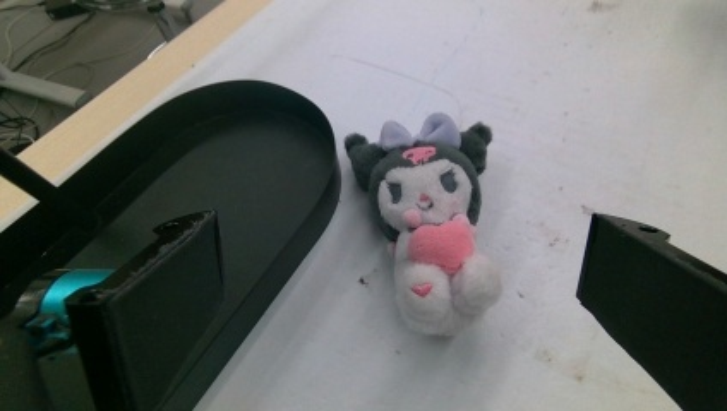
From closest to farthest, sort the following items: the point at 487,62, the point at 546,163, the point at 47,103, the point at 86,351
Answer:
the point at 86,351 < the point at 546,163 < the point at 487,62 < the point at 47,103

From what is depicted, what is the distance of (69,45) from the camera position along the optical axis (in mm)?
1515

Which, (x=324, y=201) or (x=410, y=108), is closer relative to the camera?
(x=324, y=201)

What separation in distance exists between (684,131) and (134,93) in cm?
45.7

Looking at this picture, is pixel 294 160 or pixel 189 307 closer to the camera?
pixel 189 307

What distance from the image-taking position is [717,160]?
0.24m

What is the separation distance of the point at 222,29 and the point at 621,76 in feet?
1.24

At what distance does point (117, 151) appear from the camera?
0.25 m

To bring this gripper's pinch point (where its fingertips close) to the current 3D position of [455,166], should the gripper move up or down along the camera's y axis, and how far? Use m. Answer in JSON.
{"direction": "up", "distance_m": 0.026}

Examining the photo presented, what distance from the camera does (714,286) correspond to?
0.06 metres

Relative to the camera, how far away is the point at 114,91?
36.2 centimetres

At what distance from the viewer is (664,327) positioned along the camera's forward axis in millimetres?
69

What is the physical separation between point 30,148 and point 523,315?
16.54 inches

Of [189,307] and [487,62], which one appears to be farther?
[487,62]

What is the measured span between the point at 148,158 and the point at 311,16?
0.21 m

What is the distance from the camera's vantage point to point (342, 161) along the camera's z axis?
26.4cm

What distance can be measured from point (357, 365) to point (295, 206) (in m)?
0.11

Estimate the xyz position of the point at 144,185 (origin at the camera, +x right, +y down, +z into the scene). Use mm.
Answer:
(-156, -13, 266)

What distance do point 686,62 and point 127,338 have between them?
39.7 cm

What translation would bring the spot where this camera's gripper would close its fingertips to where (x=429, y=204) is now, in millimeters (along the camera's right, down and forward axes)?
(23, -7, 71)

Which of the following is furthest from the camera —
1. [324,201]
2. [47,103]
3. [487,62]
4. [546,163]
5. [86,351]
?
[47,103]

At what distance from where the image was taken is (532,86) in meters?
0.29

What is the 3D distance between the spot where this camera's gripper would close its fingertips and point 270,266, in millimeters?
103

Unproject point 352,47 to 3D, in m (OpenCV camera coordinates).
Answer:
(-0.009, -0.143, 0.335)

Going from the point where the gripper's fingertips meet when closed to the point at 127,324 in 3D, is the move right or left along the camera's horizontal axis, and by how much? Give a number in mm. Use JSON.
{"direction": "left", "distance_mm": 45}

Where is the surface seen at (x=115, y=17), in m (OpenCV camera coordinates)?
(-1.076, -0.817, 1.609)

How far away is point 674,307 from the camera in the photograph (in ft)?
0.22
